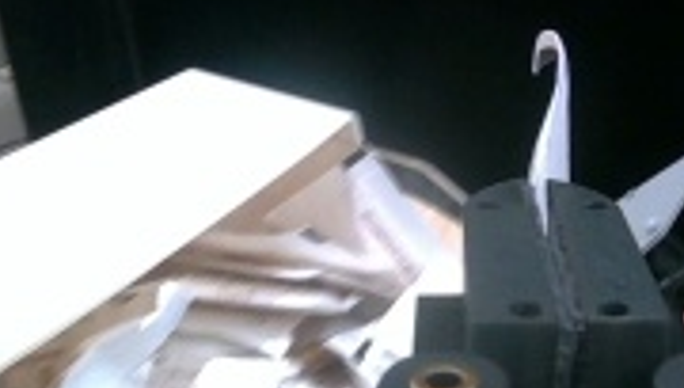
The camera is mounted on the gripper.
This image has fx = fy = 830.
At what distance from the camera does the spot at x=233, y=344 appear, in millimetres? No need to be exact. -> 226 mm
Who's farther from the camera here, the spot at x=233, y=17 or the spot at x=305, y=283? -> the spot at x=233, y=17
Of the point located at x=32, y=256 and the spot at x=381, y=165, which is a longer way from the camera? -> the spot at x=381, y=165
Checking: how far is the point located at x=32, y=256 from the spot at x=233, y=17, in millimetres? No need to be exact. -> 1244 mm
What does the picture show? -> A dark gripper holds a thin, curled white strip beside a bright white panel and a jumble of pale, crumpled pieces against a dark background.
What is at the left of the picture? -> It is a bright white, flat panel-like surface with a straight edge.
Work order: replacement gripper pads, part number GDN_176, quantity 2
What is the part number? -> GDN_176
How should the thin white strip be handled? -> Grip it gently, since it looks thin and could bend or tear.
